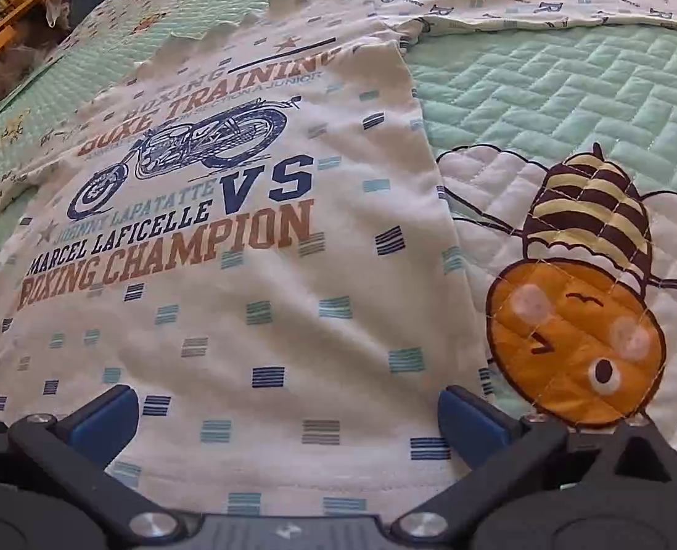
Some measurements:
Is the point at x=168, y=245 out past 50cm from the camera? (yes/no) No
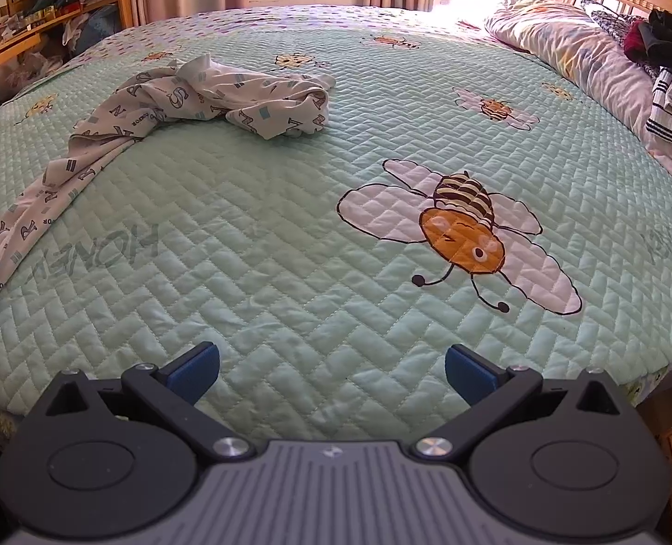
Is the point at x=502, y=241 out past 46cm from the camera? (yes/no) No
